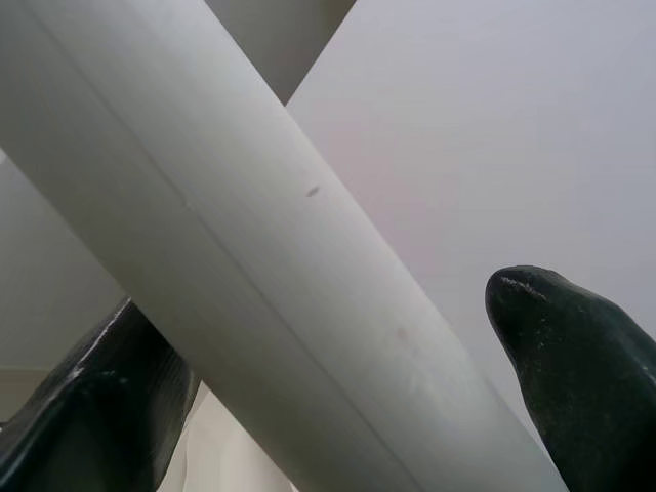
Camera distance of the spot at pixel x=257, y=77?
Maybe 2.5 inches.
So which is further, the spot at pixel x=532, y=373 or the spot at pixel x=84, y=394?
The spot at pixel x=532, y=373 is the farther one.
Please report the distance between the lens and the spot at pixel x=510, y=417.
That's 2.8 inches.
If I'm looking through this camera, how far away is the spot at pixel x=587, y=334?
It's 2.6 inches away.
